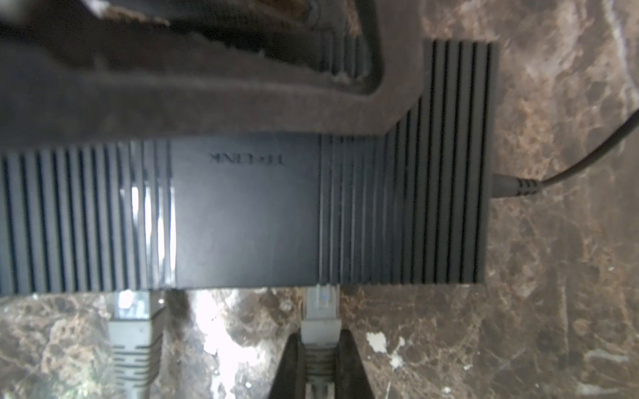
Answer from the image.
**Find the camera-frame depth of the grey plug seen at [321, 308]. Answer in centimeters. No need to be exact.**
The depth is 9 centimeters.

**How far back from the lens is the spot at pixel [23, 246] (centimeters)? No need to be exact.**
6 centimeters or so.

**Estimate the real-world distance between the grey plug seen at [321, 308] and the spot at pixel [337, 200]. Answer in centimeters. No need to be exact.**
Just about 4 centimeters.

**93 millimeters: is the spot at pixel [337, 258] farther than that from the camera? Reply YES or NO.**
NO

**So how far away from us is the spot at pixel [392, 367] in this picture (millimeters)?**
Close to 111 millimeters.

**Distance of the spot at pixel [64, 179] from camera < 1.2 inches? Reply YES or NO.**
NO

